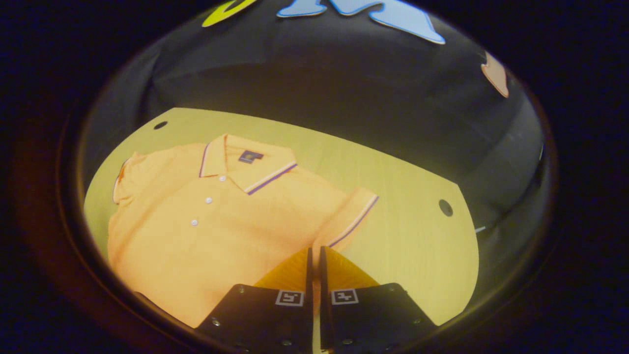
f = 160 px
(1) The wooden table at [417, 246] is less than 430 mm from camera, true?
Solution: yep
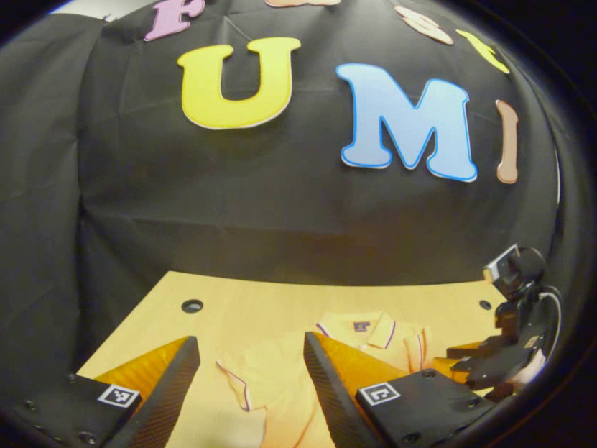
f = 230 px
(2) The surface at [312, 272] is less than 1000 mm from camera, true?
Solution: yep
